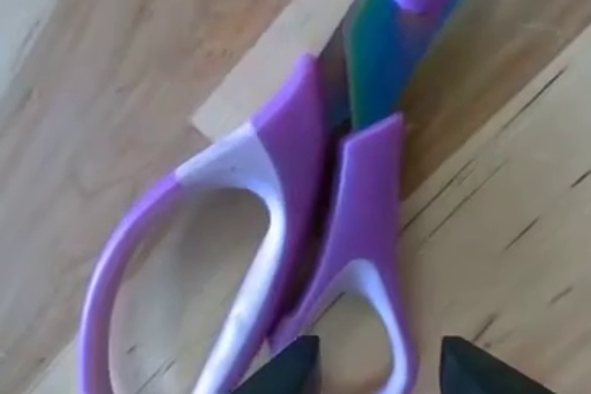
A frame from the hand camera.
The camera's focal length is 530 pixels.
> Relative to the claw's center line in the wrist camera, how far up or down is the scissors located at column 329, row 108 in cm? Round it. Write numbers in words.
Up: five centimetres
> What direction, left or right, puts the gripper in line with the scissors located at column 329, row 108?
Left
